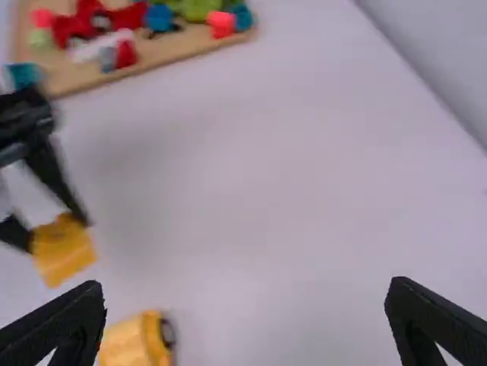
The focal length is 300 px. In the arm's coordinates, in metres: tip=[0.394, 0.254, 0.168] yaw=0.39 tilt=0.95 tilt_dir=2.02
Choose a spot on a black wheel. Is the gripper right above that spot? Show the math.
Black wheel: pixel (168, 335)
Spot straight below the gripper: (266, 328)
Error right in the image ≈ -0.088 m
Error up in the image ≈ -0.005 m
Image right, in the arm's axes = (cos(yaw), sin(yaw)) = (cos(0.39), sin(0.39)) = (0.925, 0.380)
Image up, in the arm's axes = (-sin(yaw), cos(yaw)) = (-0.380, 0.925)
Move = error right × image right + error up × image up = -0.088 × (0.925, 0.380) + (-0.005) × (-0.380, 0.925) = (-0.080, -0.038) m
Goal = tip + move = (0.394, 0.254) + (-0.080, -0.038) = (0.314, 0.216) m
Length of the move = √((-0.080)² + (-0.038)²) = 0.089 m
Lined up (within 0.02 m)? 0.089 ≥ 0.02, so no
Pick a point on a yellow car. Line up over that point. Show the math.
Yellow car: pixel (141, 341)
Spot straight below the gripper: (266, 328)
Error right in the image ≈ -0.102 m
Error up in the image ≈ -0.011 m
Image right, in the arm's axes = (cos(yaw), sin(yaw)) = (cos(0.39), sin(0.39)) = (0.925, 0.380)
Image up, in the arm's axes = (-sin(yaw), cos(yaw)) = (-0.380, 0.925)
Move = error right × image right + error up × image up = -0.102 × (0.925, 0.380) + (-0.011) × (-0.380, 0.925) = (-0.090, -0.049) m
Goal = tip + move = (0.394, 0.254) + (-0.090, -0.049) = (0.304, 0.205) m
Length of the move = √((-0.090)² + (-0.049)²) = 0.102 m
Lined up already (within 0.02 m)? 0.102 ≥ 0.02, so no
